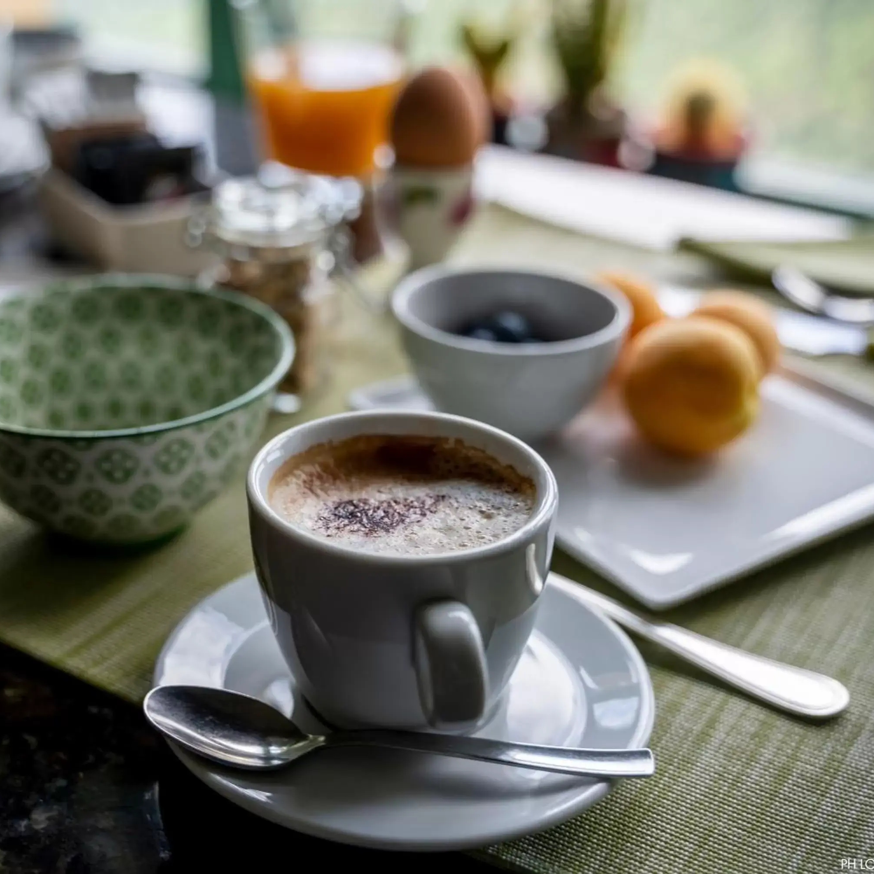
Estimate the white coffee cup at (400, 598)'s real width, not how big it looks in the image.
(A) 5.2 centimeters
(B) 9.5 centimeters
(B) 9.5 centimeters
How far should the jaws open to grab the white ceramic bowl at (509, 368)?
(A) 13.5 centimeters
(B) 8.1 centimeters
(B) 8.1 centimeters
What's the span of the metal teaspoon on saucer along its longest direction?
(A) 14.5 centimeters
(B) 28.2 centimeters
(A) 14.5 centimeters
